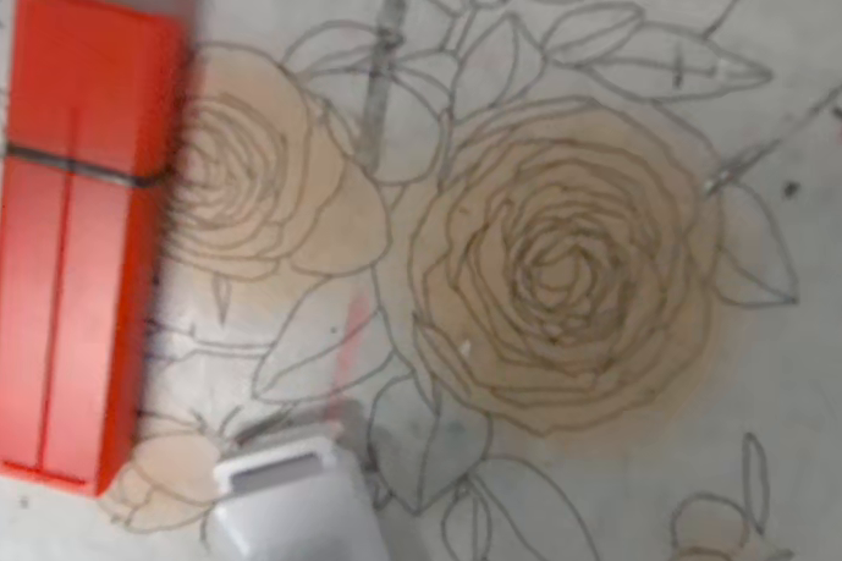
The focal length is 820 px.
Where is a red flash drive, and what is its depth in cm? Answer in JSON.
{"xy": [98, 58], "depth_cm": 8.7}
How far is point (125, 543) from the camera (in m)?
0.112
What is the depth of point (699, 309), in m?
0.099
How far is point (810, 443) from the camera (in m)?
0.102
